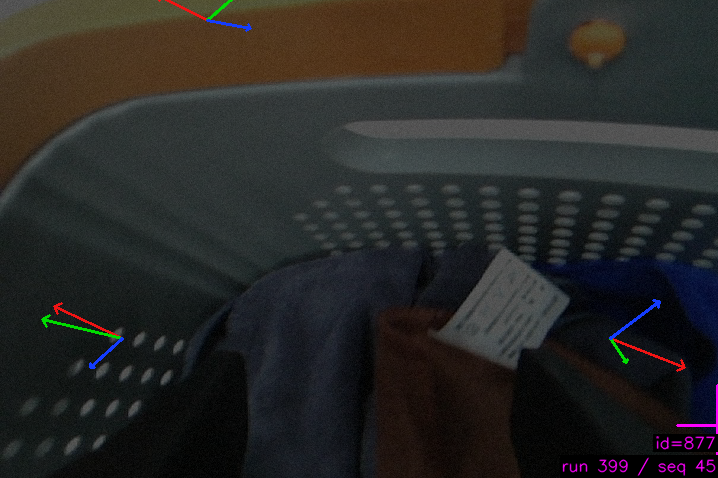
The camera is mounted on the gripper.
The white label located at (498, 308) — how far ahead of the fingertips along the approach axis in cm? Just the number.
4.9
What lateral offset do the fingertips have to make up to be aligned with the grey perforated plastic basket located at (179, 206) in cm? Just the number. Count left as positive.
+5.4
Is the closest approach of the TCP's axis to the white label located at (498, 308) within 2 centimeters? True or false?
False.
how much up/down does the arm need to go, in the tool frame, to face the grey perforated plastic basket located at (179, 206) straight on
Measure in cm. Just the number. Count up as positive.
+2.3
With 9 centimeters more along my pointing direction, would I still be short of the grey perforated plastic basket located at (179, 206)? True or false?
False.
